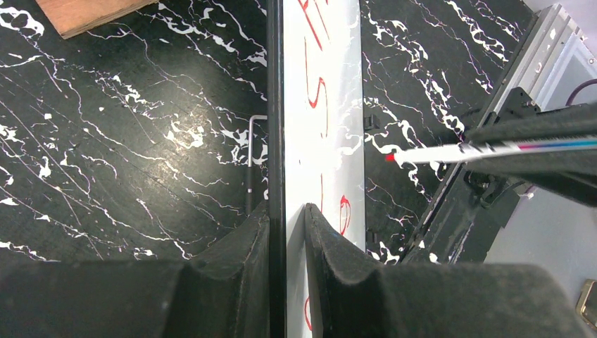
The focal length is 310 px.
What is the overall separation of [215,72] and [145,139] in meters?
0.110

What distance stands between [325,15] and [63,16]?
27.2 centimetres

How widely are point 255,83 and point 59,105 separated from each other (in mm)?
206

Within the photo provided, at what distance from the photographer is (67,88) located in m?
0.309

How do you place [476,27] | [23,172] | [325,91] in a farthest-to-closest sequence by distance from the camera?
1. [476,27]
2. [23,172]
3. [325,91]

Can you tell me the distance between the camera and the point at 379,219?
0.421m

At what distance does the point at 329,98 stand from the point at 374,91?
0.790ft

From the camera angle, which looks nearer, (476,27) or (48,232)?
(48,232)

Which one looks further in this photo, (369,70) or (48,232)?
(369,70)

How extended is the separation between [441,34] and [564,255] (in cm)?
45.1

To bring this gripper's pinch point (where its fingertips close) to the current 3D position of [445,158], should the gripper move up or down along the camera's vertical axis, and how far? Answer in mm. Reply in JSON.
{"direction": "up", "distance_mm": 25}

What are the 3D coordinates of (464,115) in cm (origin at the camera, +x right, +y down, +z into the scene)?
(26.9, -9.0, 47.5)

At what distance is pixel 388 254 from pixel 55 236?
1.295 feet

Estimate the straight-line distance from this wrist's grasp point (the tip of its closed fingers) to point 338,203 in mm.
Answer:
87

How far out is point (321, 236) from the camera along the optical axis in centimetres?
9.7

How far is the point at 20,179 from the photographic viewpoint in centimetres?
29.4

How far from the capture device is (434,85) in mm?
457

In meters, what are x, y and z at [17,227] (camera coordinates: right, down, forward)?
(-0.268, 0.054, 0.292)

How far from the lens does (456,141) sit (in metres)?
0.468

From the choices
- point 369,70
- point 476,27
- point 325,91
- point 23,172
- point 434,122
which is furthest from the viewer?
point 476,27

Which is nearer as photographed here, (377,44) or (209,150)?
(209,150)

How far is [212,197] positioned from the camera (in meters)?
0.350

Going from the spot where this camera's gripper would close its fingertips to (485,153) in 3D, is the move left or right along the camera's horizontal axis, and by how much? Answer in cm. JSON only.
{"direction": "right", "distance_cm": 10.4}

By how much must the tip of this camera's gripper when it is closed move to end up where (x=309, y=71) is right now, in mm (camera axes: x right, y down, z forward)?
(11, -70, 9)

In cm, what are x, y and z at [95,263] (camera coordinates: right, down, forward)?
(-2.2, 1.0, 3.4)

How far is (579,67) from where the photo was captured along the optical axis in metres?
0.566

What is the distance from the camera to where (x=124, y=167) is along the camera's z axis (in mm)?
323
